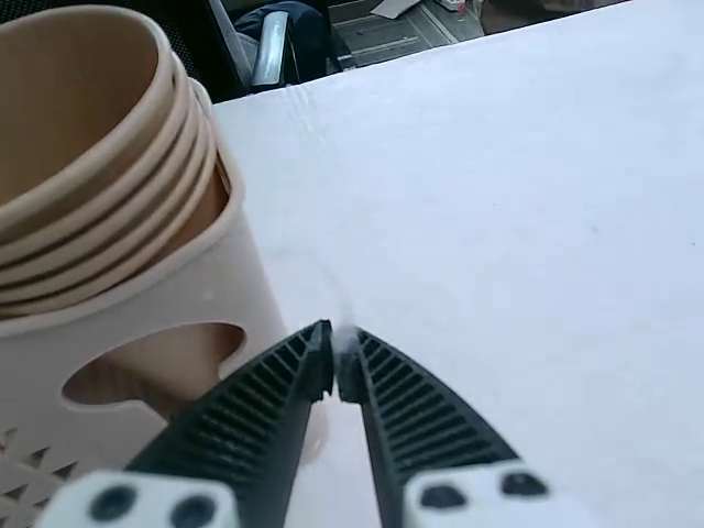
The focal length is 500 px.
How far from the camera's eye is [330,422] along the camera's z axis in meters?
0.240

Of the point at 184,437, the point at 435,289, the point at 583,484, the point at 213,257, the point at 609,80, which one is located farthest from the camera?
the point at 609,80

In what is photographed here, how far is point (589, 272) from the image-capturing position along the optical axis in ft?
0.902

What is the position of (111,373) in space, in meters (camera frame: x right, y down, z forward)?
(-0.068, 0.034, 0.145)

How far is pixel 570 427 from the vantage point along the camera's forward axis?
227mm

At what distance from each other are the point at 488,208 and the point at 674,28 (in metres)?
0.254

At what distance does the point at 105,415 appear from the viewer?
14.3 centimetres

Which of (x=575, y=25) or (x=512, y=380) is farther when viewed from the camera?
(x=575, y=25)

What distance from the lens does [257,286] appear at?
0.442 ft

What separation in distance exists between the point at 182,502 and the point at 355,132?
0.322 m

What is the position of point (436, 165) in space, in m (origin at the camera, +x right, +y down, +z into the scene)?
(0.061, -0.061, 0.338)

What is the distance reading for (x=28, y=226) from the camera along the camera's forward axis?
3.37 inches

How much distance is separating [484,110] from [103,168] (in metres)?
0.325

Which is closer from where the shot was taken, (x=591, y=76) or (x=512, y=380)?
(x=512, y=380)

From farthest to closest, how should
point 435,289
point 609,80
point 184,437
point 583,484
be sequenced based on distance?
1. point 609,80
2. point 435,289
3. point 583,484
4. point 184,437

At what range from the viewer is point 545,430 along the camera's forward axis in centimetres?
22.8

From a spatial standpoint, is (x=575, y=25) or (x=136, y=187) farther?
(x=575, y=25)

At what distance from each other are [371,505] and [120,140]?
188 mm

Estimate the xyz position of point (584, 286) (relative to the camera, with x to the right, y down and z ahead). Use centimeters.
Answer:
(12.8, 1.7, 27.0)

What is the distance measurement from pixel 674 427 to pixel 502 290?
0.322 feet

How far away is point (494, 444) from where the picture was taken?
0.087 m

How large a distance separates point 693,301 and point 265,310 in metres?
0.231

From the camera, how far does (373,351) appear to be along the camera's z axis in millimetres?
124
